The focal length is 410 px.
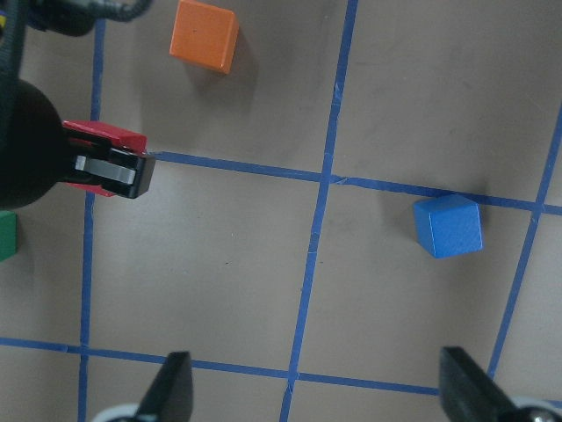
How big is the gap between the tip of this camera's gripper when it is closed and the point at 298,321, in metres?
0.320

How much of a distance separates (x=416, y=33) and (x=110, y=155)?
12.59 inches

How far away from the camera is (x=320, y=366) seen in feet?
1.592

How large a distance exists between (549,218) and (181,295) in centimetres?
42.0

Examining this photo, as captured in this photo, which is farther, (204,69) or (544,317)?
(544,317)

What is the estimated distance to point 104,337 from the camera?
474mm

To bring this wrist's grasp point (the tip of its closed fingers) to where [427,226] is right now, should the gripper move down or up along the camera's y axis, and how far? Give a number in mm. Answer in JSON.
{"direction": "up", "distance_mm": 42}

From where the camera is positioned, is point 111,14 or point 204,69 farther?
point 204,69

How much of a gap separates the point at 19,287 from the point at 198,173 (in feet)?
0.801

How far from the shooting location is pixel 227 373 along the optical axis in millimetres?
485

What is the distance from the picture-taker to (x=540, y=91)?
0.422 metres

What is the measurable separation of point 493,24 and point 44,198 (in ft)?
1.637

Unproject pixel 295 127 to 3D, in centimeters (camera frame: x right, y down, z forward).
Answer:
(1.3, -8.8, 42.6)

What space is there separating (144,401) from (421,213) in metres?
0.359

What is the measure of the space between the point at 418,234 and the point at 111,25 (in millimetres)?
382

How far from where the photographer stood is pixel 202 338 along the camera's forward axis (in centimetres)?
47.5

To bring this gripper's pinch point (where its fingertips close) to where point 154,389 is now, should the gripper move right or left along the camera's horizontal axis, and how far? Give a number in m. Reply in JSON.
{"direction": "left", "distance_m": 0.049}

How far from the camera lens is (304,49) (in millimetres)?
410

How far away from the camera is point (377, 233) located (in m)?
0.452

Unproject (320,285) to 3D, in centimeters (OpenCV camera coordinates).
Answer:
(4.2, 8.4, 46.4)

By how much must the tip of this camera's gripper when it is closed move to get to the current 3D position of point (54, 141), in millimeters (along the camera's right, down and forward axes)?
(-134, -95, 59)

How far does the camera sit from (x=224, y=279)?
460 millimetres

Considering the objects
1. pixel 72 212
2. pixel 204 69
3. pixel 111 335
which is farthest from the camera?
pixel 111 335

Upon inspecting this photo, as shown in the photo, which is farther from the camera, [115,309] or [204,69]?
[115,309]

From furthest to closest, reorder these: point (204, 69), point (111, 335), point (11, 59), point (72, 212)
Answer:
1. point (111, 335)
2. point (72, 212)
3. point (204, 69)
4. point (11, 59)

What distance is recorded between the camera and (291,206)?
17.47 inches

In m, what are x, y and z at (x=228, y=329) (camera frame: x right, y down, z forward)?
(-0.063, 0.137, 0.473)
